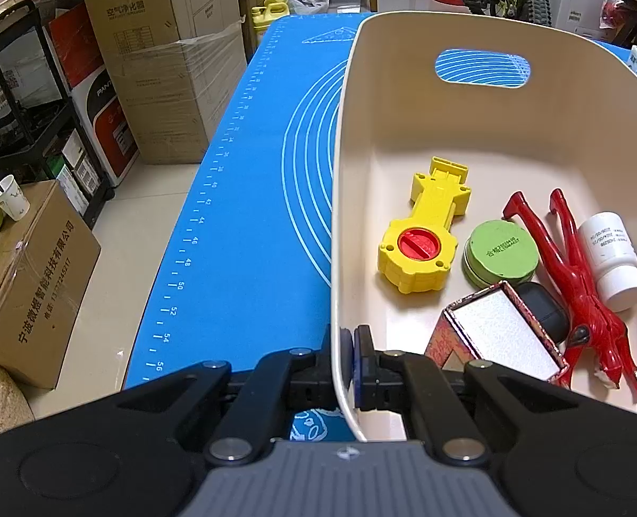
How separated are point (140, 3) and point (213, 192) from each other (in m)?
0.678

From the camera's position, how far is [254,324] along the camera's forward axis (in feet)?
0.772

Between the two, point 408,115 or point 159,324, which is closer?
point 159,324

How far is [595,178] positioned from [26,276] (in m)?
0.866

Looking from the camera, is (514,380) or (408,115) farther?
(408,115)

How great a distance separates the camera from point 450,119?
29.8 centimetres

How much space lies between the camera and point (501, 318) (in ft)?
0.530

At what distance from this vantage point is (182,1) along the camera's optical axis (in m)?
0.697

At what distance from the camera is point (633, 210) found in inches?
8.21

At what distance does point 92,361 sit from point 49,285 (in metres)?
0.176

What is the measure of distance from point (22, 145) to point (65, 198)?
0.177 m

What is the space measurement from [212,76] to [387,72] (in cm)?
78.0

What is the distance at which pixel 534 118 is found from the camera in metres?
0.282

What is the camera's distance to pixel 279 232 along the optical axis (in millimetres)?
277

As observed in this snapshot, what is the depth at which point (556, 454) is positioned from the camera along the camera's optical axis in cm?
5.1

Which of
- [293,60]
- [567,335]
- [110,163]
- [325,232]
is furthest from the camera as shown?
[110,163]

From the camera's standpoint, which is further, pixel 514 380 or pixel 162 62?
pixel 162 62

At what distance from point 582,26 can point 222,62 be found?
52.05 inches

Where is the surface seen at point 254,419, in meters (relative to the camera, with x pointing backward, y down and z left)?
(-0.070, 0.030, 0.012)

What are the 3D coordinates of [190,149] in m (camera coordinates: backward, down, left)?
(-0.991, -0.286, 0.345)

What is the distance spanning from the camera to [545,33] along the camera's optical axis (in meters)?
0.230

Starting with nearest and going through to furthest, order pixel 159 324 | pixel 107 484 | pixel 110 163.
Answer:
1. pixel 107 484
2. pixel 159 324
3. pixel 110 163

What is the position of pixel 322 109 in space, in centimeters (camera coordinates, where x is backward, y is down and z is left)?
(-36.9, -14.6, -0.2)
